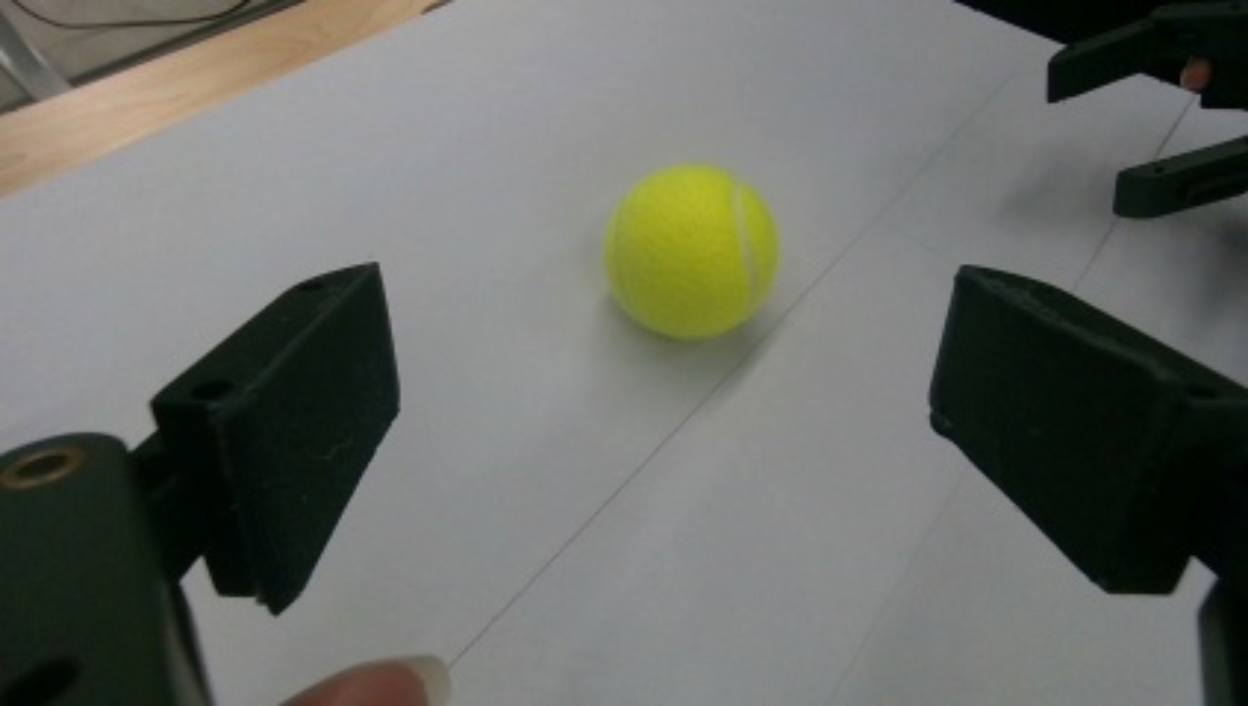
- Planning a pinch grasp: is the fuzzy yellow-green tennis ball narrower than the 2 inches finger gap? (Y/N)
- N.
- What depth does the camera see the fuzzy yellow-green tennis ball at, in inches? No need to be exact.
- 9 inches.
